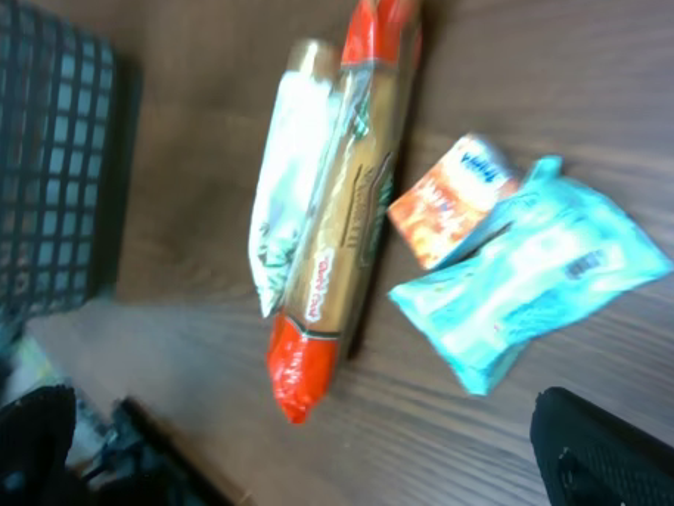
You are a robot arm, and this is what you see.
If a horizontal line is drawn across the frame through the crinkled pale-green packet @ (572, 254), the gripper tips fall below it.
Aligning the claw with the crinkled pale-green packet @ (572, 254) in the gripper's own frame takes 0.137 m right and 0.037 m down.
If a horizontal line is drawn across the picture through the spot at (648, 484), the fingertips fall above it.
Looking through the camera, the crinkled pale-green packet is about 0.242 m away.
